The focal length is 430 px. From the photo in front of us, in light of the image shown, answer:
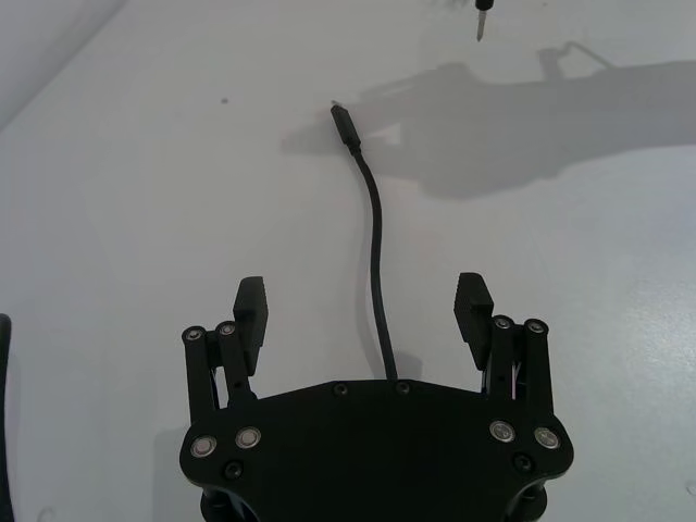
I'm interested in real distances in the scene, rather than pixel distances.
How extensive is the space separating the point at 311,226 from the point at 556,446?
18.3cm

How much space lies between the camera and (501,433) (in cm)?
10.6

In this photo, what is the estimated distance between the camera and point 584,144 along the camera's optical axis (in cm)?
25.5

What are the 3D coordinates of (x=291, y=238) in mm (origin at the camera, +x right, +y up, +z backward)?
(-33, 14, -256)

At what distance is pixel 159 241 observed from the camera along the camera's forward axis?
0.270 meters

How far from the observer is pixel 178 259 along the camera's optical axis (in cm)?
26.4

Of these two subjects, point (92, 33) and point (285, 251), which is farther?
point (92, 33)

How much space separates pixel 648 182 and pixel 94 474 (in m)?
0.329

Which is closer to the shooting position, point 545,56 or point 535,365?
point 535,365

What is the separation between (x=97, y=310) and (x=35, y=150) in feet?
0.519

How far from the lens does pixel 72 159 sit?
0.312m

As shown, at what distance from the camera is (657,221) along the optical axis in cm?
22.6

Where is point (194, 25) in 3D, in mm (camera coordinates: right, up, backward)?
(-132, 205, -366)

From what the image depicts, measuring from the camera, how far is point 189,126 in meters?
0.308

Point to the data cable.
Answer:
[376, 245]

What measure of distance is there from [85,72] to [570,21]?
0.389 meters

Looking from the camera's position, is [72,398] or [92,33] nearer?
[72,398]

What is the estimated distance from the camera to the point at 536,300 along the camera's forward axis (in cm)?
22.0
